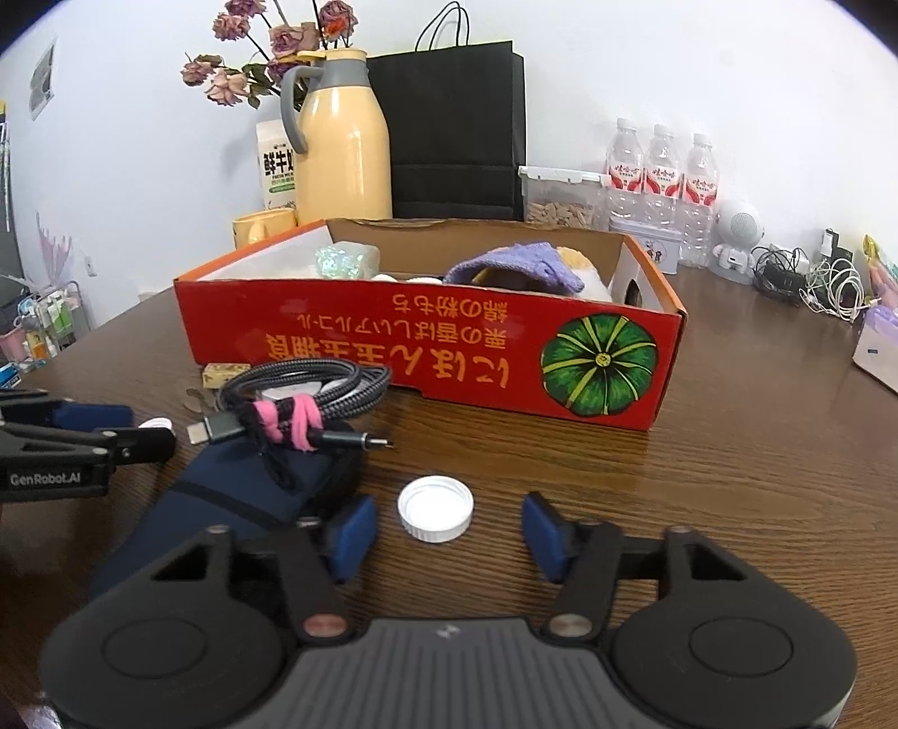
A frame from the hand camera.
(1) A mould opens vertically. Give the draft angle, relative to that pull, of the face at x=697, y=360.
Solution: about 90°
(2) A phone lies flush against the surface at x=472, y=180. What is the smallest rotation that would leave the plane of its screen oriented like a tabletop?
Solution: about 88°
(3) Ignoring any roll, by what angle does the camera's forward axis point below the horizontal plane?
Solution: about 28°
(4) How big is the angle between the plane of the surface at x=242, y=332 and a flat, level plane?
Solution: about 86°
